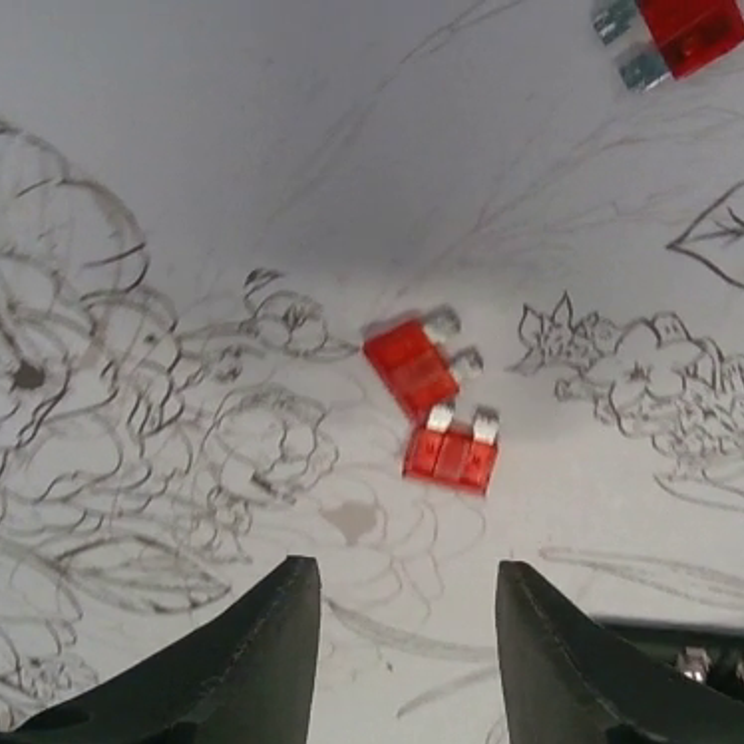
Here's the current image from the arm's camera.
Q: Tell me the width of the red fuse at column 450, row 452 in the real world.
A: 1.8 centimeters wide.
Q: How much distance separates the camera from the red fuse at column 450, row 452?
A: It's roughly 16.7 centimeters from the lens.
